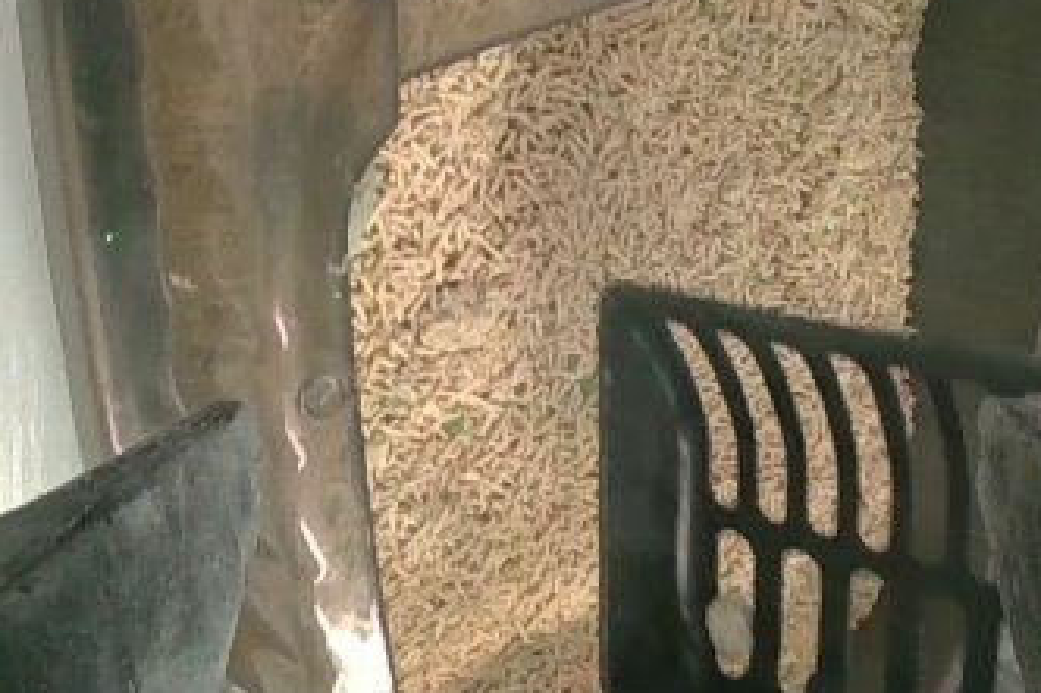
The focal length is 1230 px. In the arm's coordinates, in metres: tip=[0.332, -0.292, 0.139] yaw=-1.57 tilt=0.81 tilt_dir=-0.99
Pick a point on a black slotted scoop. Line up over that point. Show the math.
Black slotted scoop: pixel (829, 531)
Where the gripper would land: (194, 160)
Offset right in the image ~ 0.072 m
Offset up in the image ~ -0.065 m
Image right, in the arm's axes = (cos(yaw), sin(yaw)) = (cos(-1.57), sin(-1.57)) = (0.001, -1.000)
Image up, in the arm's axes = (-sin(yaw), cos(yaw)) = (1.000, 0.001)
Move = offset right * image right + offset up * image up = 0.072 * (0.001, -1.000) + (-0.065) * (1.000, 0.001) = (-0.065, -0.072) m
New position = tip + move = (0.332, -0.292) + (-0.065, -0.072) = (0.267, -0.364) m
Distance to move = sqrt((-0.065)**2 + (-0.072)**2) = 0.097 m
Lined up to begin with (within 0.02 m)? 0.097 >= 0.02, so no
